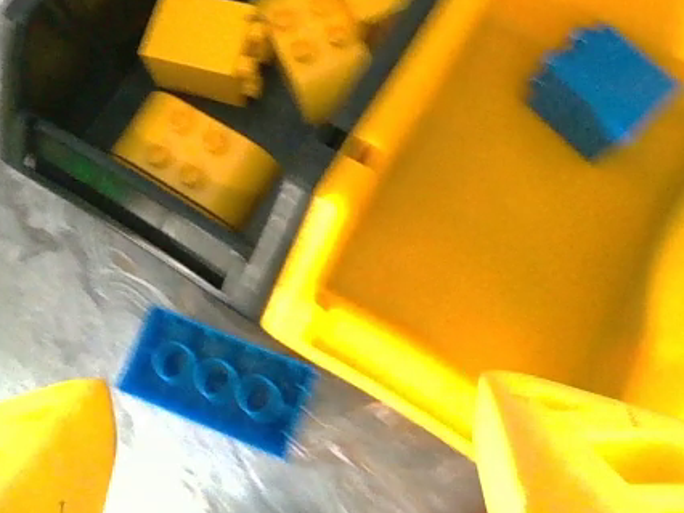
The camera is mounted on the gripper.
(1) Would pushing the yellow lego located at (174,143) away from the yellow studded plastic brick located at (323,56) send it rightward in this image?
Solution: no
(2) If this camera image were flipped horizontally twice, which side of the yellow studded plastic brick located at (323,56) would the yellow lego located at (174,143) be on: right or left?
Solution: left
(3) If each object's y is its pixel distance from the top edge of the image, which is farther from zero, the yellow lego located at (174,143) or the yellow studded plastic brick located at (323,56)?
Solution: the yellow lego
